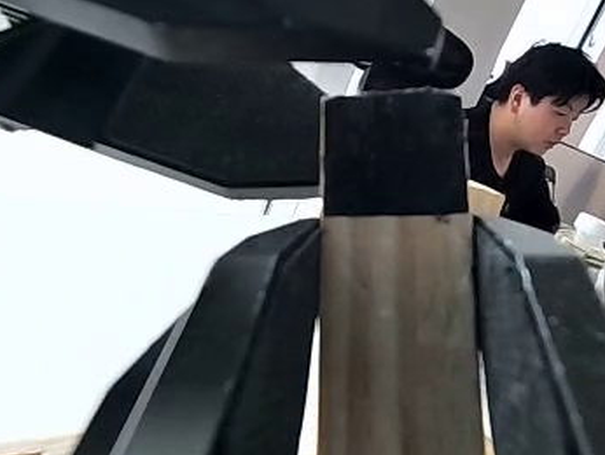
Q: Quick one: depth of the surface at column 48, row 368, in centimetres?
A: 38.7
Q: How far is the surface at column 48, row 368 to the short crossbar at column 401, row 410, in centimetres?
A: 35.1
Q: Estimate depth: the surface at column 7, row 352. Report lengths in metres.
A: 0.390
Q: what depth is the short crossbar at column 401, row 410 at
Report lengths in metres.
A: 0.091
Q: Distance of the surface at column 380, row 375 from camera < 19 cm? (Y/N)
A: Y.
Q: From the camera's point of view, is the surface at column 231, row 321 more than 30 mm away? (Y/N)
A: Y.
